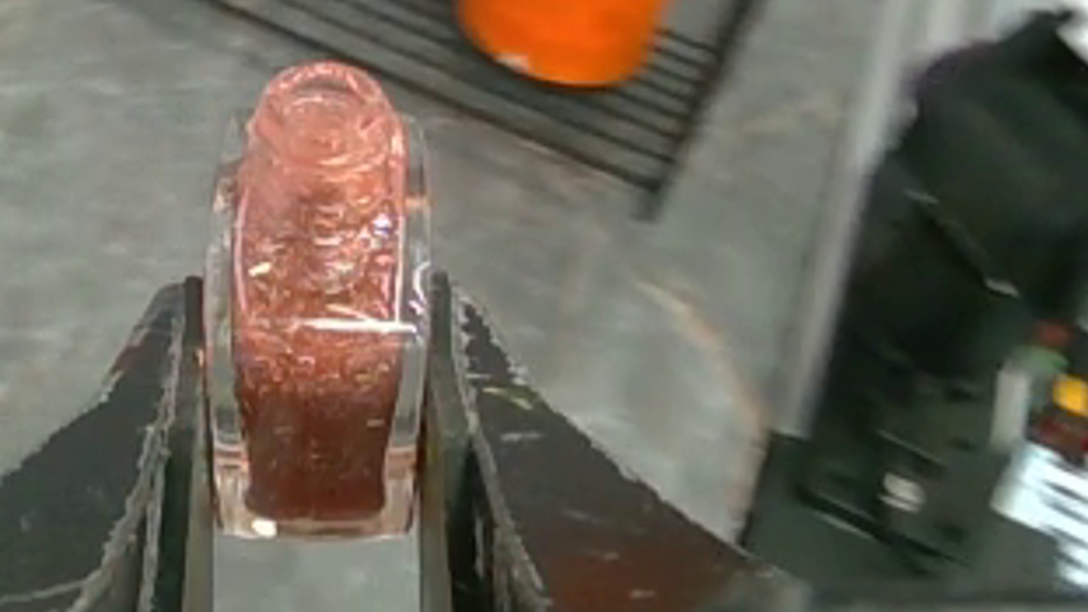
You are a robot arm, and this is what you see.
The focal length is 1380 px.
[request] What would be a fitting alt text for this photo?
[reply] A gripper holds a clear, reddish, glittery container above a grey surface.
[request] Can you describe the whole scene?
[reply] Two dark, worn gripper jaws hold a clear container with shiny reddish contents over a scuffed grey surface. Behind it, an orange object sits on a black wire rack. Blurry black items and some small colourful things are at the right.
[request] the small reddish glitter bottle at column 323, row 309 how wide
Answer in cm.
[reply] 1.9
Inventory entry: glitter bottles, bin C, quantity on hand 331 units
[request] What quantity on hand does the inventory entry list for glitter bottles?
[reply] 331 units
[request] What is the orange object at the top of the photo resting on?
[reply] The orange object is on a black wire rack.
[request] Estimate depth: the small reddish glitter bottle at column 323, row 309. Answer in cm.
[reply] 12.1
